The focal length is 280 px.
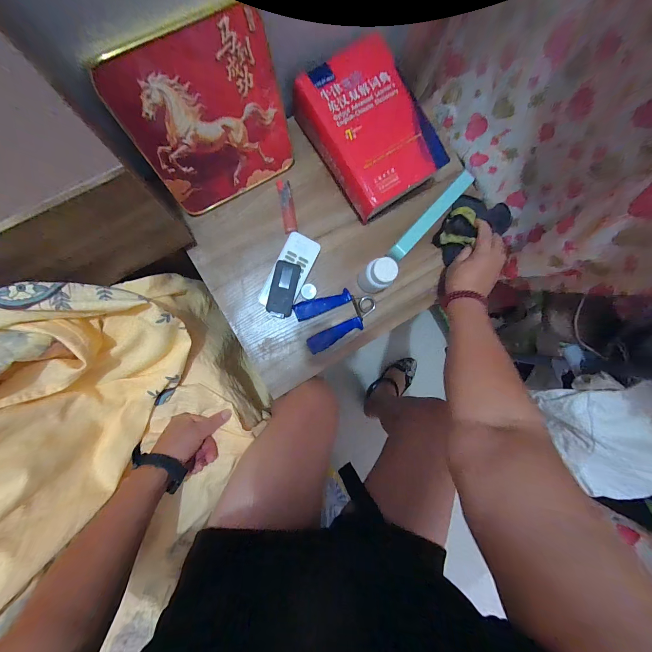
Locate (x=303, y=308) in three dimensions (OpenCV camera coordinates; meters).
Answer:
(-0.036, -0.028, 0.452)

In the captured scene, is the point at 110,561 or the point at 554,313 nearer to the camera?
the point at 110,561

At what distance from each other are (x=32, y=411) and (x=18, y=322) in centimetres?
10.5

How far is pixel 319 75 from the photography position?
0.405 m

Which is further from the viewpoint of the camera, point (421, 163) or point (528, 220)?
point (528, 220)

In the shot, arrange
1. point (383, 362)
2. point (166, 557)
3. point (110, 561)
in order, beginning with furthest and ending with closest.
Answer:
point (383, 362)
point (166, 557)
point (110, 561)

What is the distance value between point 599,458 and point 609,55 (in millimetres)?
604

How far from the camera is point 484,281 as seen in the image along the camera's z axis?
1.442 ft

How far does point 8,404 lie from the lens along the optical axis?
309 millimetres

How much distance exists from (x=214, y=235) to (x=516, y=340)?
98.0cm

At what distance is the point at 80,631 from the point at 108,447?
19.8cm

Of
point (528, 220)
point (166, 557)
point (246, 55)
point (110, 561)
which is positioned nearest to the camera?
point (110, 561)

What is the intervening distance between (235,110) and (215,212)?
14.6 centimetres

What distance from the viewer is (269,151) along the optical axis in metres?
0.432

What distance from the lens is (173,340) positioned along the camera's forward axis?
399 mm

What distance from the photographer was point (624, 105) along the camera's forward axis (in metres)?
0.307

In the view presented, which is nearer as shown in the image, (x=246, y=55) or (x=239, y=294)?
(x=246, y=55)

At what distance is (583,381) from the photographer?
0.505 m

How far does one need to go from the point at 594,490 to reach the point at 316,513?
523mm

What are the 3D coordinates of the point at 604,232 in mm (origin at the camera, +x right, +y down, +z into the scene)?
(295, -100, 296)

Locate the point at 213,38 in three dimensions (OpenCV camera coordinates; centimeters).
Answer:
(-12.3, -31.2, 30.3)

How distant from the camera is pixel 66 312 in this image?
0.322 metres

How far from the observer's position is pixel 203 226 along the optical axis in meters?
0.455
